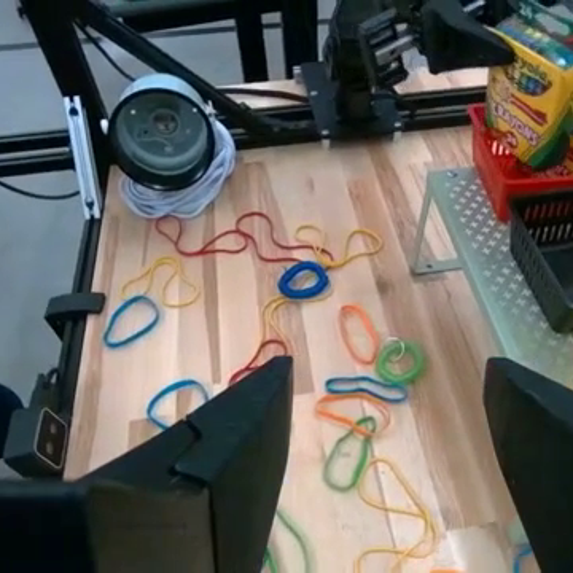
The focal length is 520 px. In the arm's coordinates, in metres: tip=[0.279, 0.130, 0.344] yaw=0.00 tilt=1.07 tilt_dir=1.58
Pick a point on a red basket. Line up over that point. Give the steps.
Red basket: at (572, 180)
Where the gripper would land: below the image
Gap right in the image ≈ 0.165 m
Gap up in the image ≈ 0.272 m
Image right, in the arm's axes = (cos(yaw), sin(yaw)) = (cos(0.00), sin(0.00)) = (1.000, 0.000)
Image up, in the arm's axes = (-sin(yaw), cos(yaw)) = (0.000, 1.000)
Move = gap right × image right + gap up × image up = 0.165 × (1.000, 0.000) + 0.272 × (0.000, 1.000) = (0.165, 0.272) m
Target = tip + move = (0.279, 0.130) + (0.165, 0.272) = (0.444, 0.402) m
Distance to move = √(0.165² + 0.272²) = 0.318 m
Lined up before the move (within 0.02 m)? 0.318 ≥ 0.02, so no
